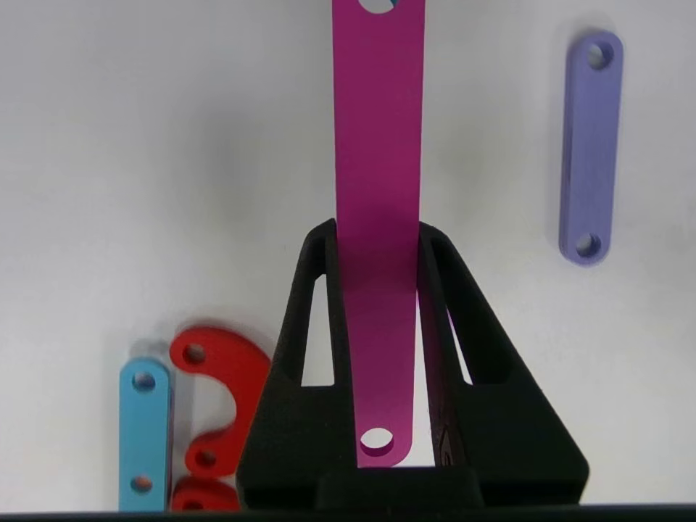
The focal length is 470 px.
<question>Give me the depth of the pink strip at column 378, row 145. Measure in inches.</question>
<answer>4.3 in</answer>
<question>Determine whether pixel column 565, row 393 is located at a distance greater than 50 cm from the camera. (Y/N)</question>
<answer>N</answer>
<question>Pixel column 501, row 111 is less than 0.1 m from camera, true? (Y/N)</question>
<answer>N</answer>
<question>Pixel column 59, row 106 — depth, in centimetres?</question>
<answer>17.6 cm</answer>
